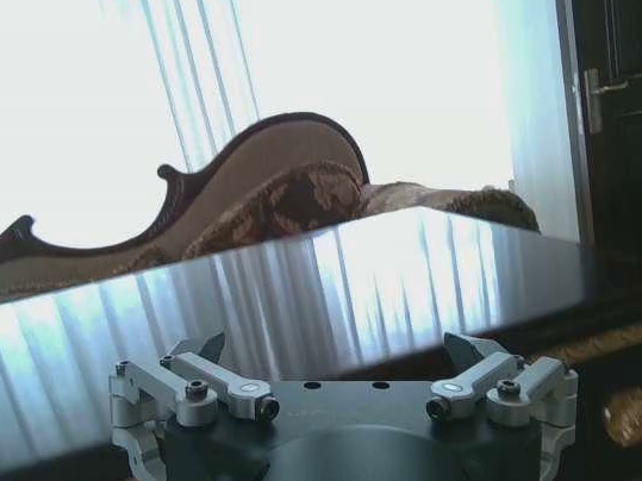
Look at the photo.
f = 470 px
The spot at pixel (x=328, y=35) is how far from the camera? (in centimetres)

247.8cm

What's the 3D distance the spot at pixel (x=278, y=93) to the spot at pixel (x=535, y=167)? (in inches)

52.2in

